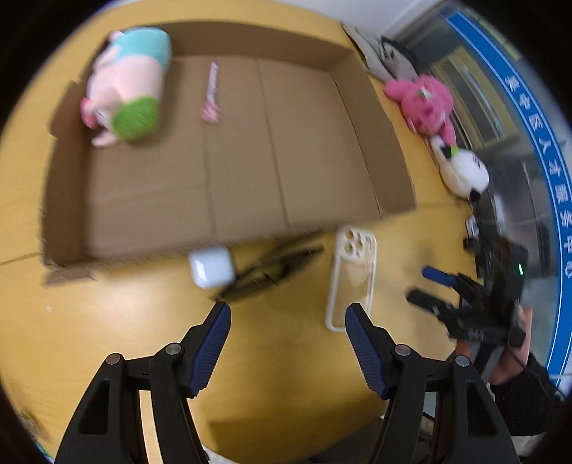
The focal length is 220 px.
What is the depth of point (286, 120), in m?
0.302
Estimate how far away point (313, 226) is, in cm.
29.0
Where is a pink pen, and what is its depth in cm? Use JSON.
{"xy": [211, 94], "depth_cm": 25.9}
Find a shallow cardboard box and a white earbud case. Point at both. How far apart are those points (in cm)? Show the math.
Shallow cardboard box: at (372, 117), depth ~ 31.3 cm
White earbud case: at (211, 267), depth ~ 23.0 cm
Offset across the image ~ 33.4 cm
Depth offset = 31.3 - 23.0 = 8.3 cm
Total distance = sqrt(offset across the image**2 + depth offset**2) = sqrt(33.4**2 + 8.3**2) = 34.4 cm
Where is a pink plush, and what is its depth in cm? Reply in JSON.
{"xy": [425, 101], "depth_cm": 37.1}
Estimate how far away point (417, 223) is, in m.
0.398
